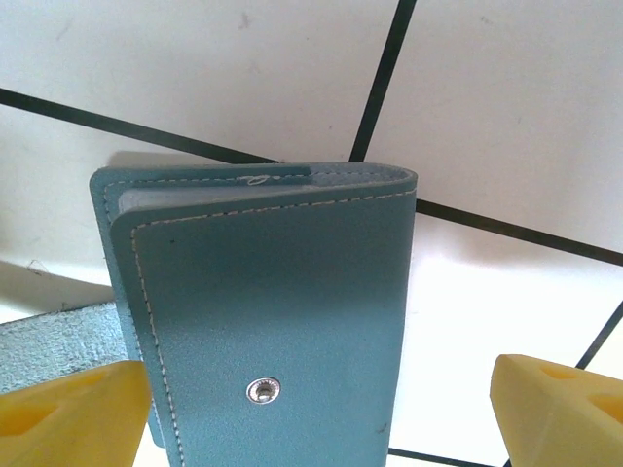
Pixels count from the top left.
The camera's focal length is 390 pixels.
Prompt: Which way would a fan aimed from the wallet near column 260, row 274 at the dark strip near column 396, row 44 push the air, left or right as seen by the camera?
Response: Right

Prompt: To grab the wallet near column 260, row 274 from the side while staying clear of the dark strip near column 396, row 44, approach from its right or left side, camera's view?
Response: Left

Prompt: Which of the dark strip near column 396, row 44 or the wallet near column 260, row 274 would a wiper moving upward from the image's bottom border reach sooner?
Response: The wallet

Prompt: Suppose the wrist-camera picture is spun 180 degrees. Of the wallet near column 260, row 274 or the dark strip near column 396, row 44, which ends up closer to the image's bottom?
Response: The dark strip

